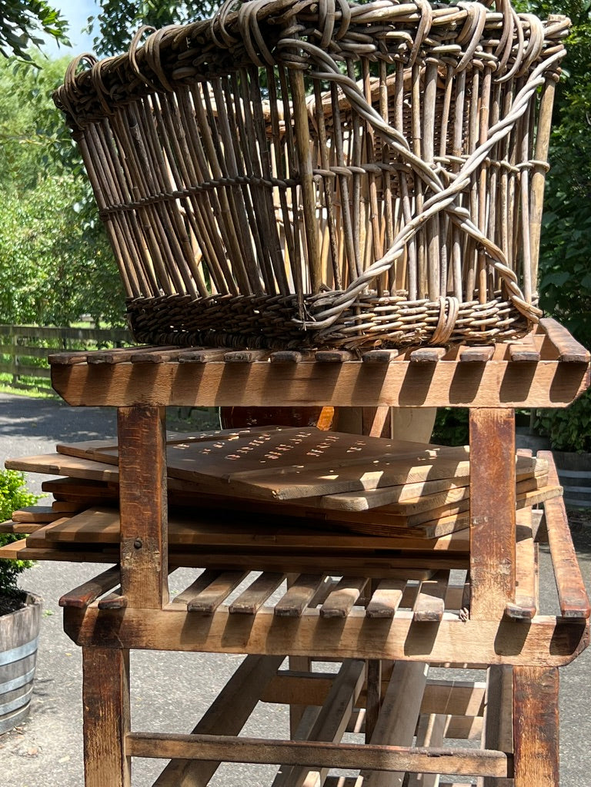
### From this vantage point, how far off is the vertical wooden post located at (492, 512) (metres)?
Approx. 1.6 metres.

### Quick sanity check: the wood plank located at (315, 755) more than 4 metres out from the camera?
Nope.

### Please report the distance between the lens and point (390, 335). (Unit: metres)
Approx. 1.5 metres.

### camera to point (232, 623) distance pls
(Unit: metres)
Approx. 1.6 metres.

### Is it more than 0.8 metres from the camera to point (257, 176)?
Yep.

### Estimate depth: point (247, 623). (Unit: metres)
Approx. 1.6 metres.

